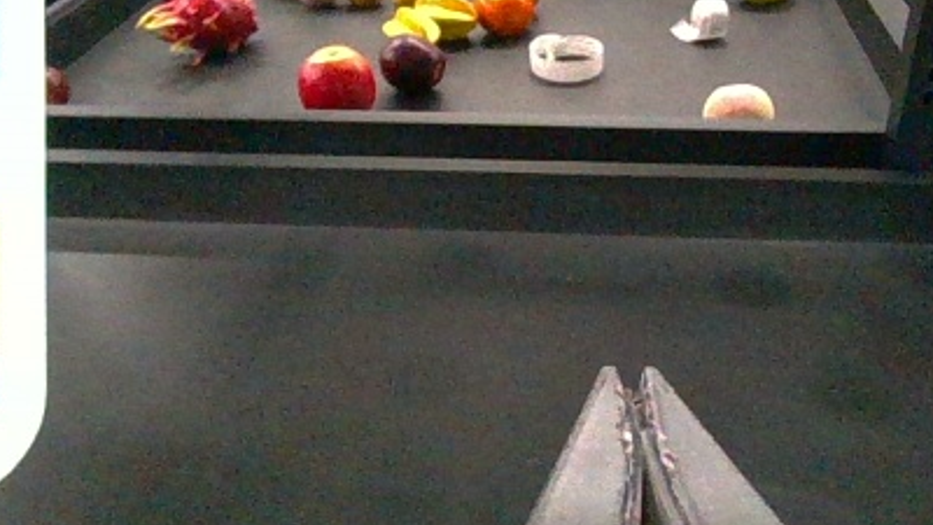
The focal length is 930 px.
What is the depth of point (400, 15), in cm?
129.9
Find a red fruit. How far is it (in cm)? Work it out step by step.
Location: (206, 19)
Opposite edges: (157, 34), (255, 13)
Apparent size = sqrt((255 - 157)^2 + (34 - 13)^2) = 100 px
Actual size: about 13.7 cm
Depth = focal length * actual size / apparent size = 930 * 13.7 / 100 = 127.4 cm
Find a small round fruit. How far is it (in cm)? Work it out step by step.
Location: (507, 8)
Opposite edges: (476, 11), (535, 11)
Apparent size = 535 - 476 = 59 px
Actual size: about 8.4 cm
Depth = focal length * actual size / apparent size = 930 * 8.4 / 59 = 132.4 cm
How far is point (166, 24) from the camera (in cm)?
124.2
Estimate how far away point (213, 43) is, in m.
1.275
